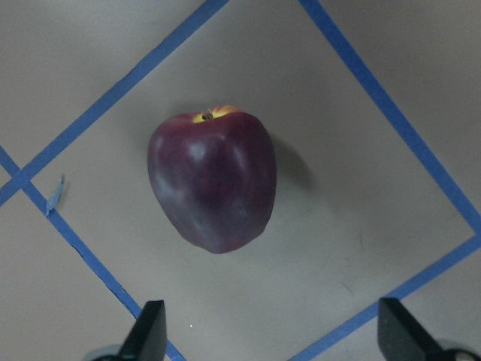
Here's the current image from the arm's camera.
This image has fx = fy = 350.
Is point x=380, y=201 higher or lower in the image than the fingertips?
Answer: higher
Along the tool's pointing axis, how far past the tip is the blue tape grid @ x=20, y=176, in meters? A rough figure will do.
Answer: 0.10
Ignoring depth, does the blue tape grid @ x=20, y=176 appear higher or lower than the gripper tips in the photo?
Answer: higher
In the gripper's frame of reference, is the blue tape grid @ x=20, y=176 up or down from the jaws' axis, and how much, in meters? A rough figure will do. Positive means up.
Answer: 0.05
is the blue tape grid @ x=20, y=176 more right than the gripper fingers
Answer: nope
